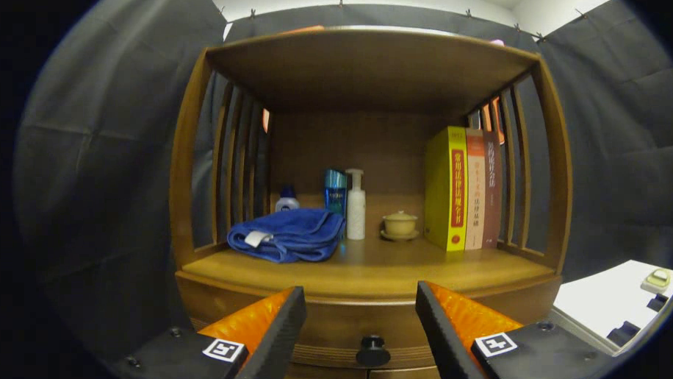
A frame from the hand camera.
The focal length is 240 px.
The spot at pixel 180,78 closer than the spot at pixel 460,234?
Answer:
nope
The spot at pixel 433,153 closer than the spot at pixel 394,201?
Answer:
yep
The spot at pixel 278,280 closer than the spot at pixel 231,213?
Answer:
yep
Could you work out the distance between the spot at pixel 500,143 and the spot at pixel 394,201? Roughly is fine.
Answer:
Estimated: 324 millimeters.
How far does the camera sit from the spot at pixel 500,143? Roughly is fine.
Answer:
445 millimeters.
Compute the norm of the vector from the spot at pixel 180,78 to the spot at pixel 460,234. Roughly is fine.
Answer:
Roughly 1279 millimeters in a straight line.
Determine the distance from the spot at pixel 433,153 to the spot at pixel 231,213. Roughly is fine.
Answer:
Around 485 millimeters.
